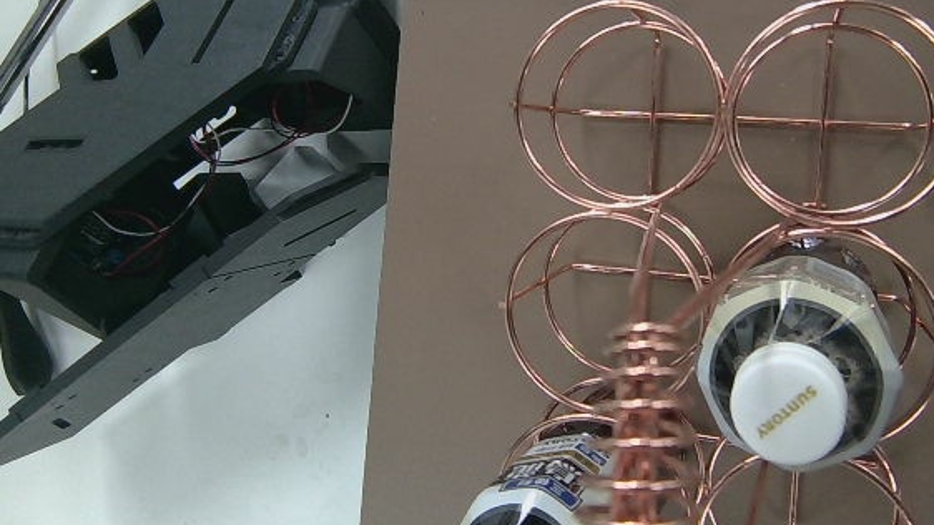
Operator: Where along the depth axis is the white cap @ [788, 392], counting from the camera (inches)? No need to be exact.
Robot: 9
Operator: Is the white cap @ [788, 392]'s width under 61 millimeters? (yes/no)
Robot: yes
